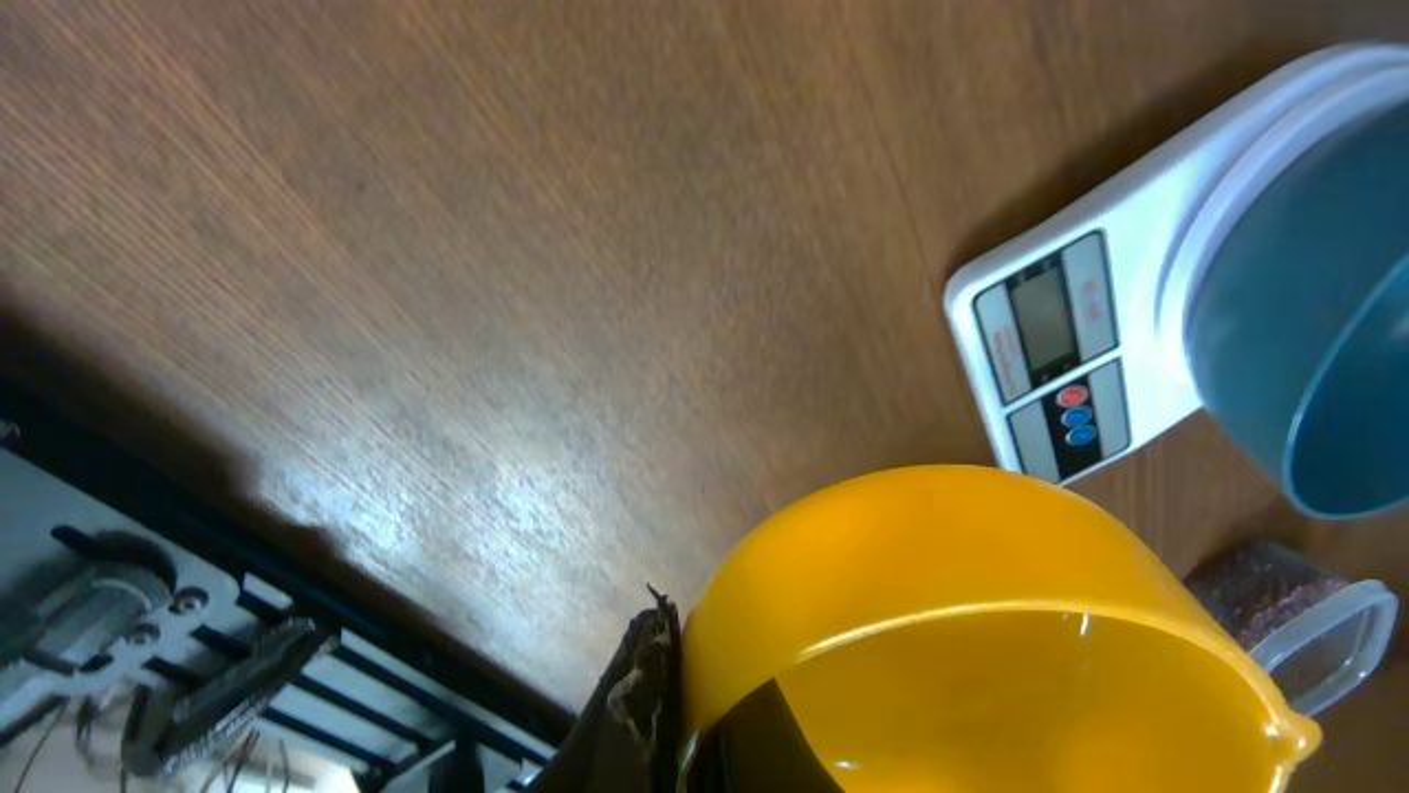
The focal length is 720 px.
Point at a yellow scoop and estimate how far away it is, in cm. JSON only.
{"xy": [991, 653], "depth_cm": 10.0}
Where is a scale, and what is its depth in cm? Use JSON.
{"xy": [1068, 300], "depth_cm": 28.9}
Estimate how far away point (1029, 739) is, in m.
0.104
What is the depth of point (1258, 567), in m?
0.489
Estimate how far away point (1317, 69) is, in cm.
26.4
